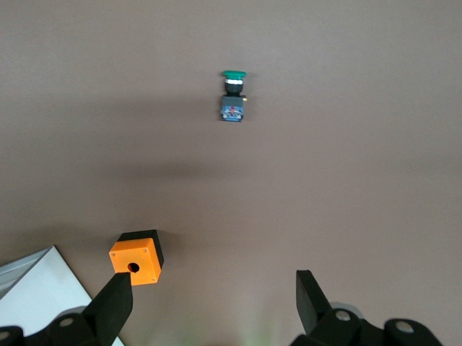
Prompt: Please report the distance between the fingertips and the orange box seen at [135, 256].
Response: 0.384 m

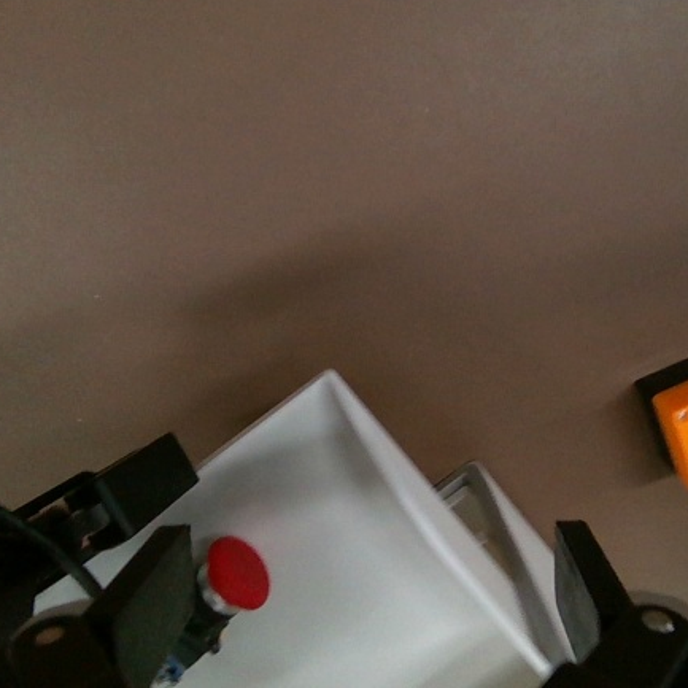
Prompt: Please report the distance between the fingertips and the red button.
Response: 0.205 m

